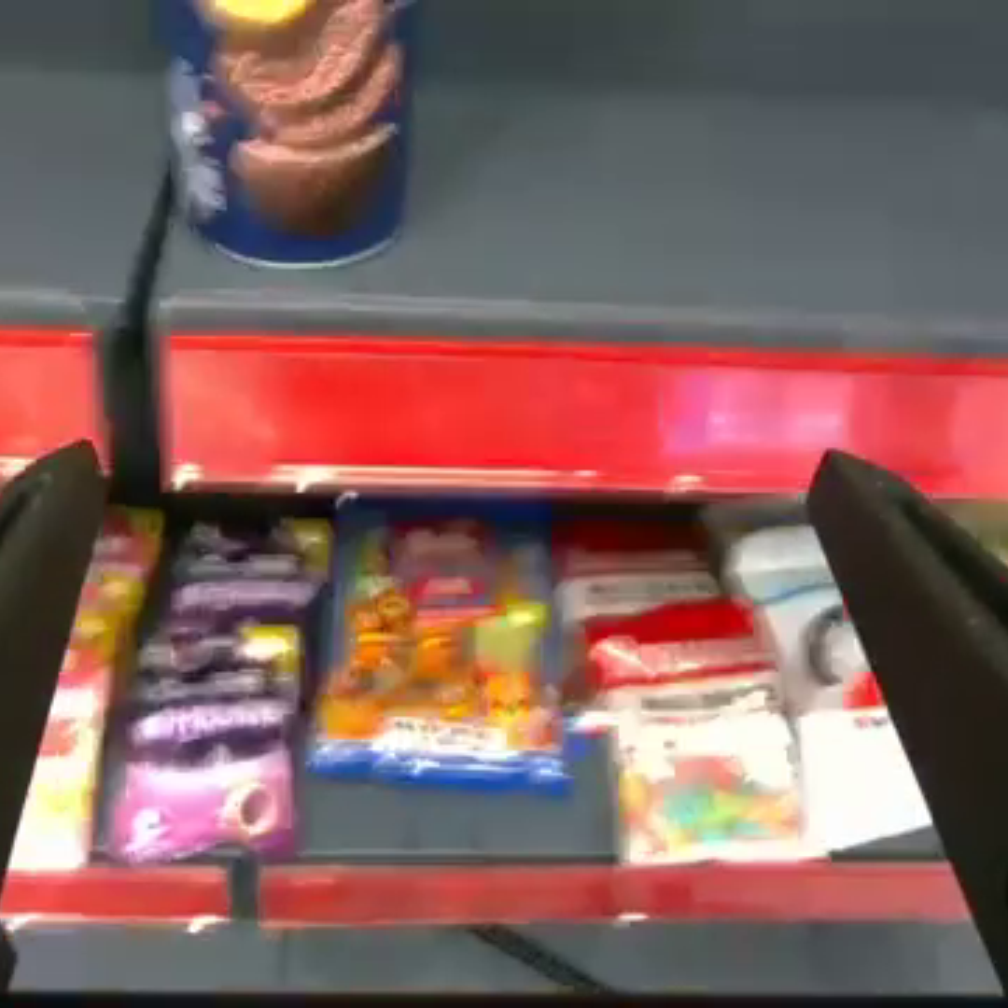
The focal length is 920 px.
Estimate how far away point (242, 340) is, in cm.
23.6
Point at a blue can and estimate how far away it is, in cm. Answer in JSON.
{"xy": [292, 68], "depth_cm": 21.1}
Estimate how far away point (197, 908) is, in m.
0.559
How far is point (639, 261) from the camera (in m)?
0.261
